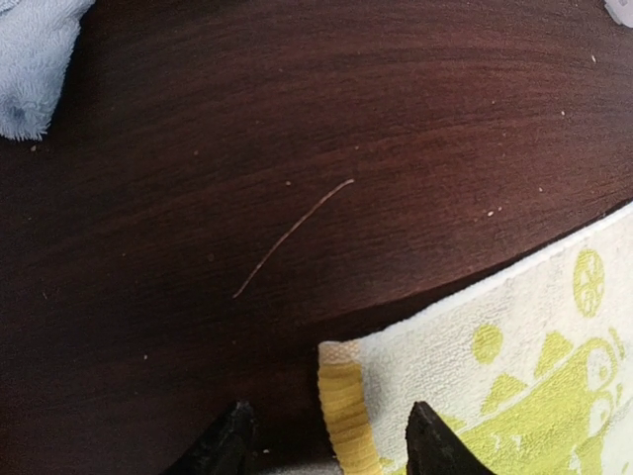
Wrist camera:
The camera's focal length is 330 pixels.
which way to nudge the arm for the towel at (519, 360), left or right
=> Right
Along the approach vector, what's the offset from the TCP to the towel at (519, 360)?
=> 2.6cm
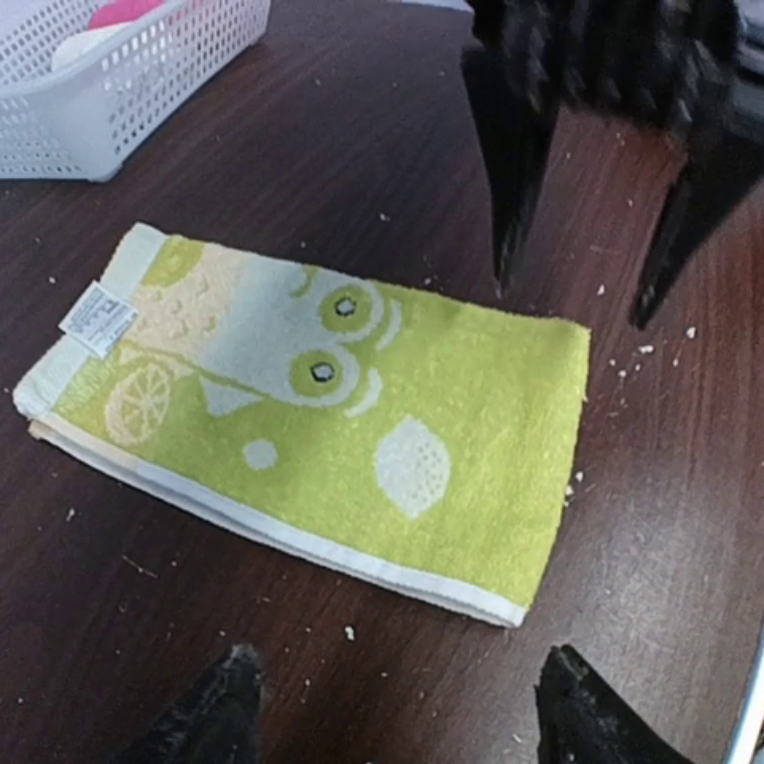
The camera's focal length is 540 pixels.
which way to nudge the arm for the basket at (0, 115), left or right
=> Left
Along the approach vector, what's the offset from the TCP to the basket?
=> 24.1cm
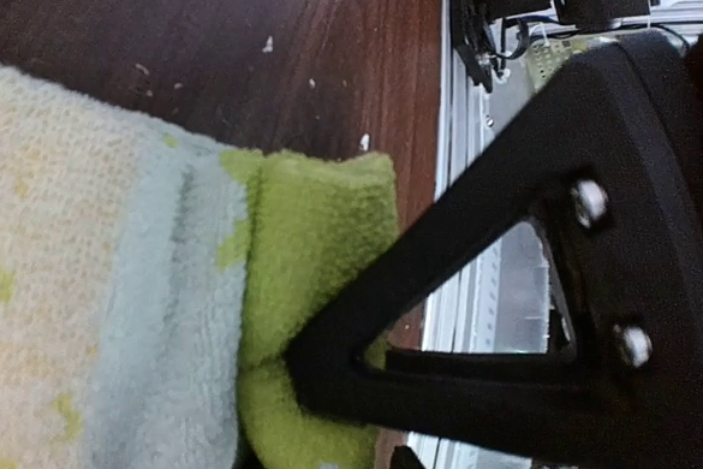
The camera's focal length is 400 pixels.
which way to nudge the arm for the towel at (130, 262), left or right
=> Left
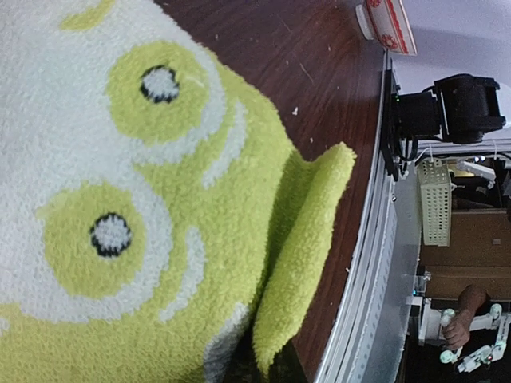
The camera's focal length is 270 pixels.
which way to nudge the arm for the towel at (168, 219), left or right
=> Left
